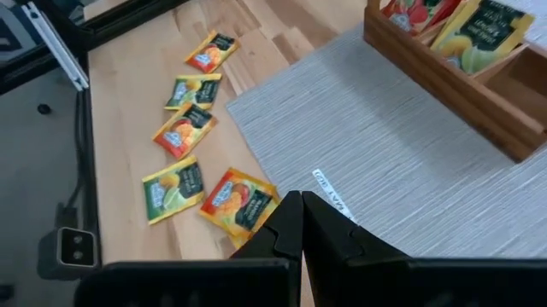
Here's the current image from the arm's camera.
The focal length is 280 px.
Compared with the spot now at the image centre, does the yellow-green packet at [173, 186] slip out of the picture earlier or later when the camera turns right? Earlier
Which image direction, left or right, takes a centred tool toward the yellow-green packet at [173, 186]? Left
If the orange-yellow tea packet at [242, 201] and the orange packet at [219, 45] swapped places, would the orange-yellow tea packet at [242, 201] look bigger to the camera afterward? No
If someone denied that the orange packet at [219, 45] is farther from the camera than the orange-yellow tea packet at [242, 201], would they be wrong or right? Wrong
